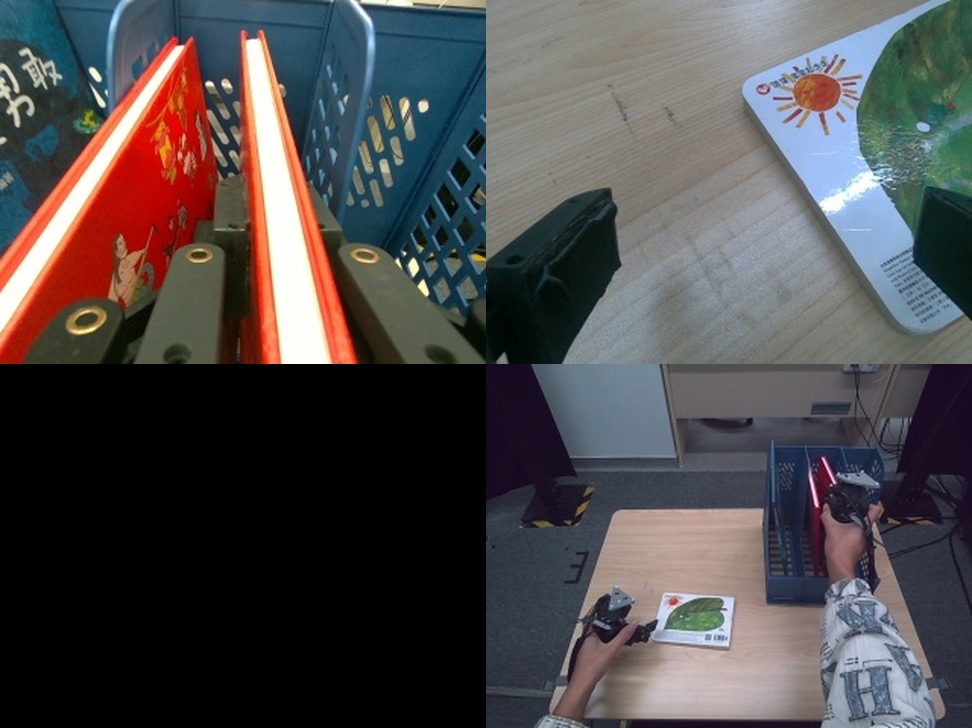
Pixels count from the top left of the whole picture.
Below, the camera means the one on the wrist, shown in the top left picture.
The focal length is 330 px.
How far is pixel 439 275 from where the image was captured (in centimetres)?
19.5

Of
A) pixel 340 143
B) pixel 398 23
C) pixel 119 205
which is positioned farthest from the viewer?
pixel 398 23

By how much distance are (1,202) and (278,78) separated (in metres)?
0.152

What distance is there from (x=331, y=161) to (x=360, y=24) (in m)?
0.051

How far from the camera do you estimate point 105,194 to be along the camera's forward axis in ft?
0.226

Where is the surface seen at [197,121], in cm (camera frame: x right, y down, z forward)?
(-2.4, -3.3, 17.8)

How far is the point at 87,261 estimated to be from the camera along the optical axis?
62 millimetres

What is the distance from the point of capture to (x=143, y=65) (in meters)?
0.130

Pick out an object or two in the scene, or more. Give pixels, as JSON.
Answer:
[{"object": "upright red book", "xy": [277, 152]}]

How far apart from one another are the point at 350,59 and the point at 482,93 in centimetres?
9.8

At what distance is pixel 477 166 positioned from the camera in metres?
0.171

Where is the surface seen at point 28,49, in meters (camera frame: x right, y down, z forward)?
(-0.105, -0.065, 0.156)

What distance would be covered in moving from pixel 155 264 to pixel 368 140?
0.527 feet

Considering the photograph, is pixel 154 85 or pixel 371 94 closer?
pixel 154 85

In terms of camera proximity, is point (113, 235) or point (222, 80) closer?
point (113, 235)

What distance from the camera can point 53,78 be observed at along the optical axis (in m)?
0.172

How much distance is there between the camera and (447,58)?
0.174m

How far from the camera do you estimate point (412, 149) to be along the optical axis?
0.210m
